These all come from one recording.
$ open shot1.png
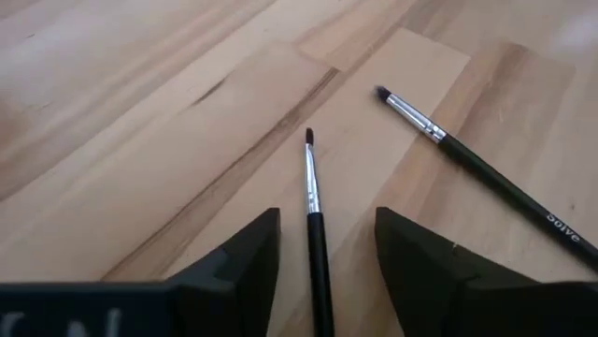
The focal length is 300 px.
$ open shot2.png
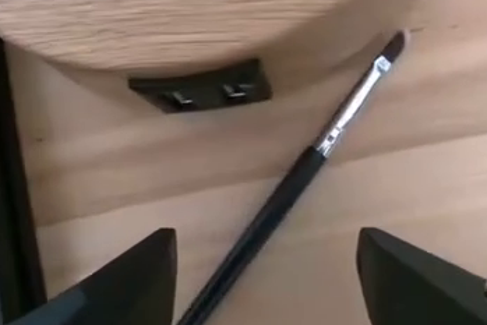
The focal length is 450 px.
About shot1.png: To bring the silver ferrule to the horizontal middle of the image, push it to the left.
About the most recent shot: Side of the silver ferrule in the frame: right.
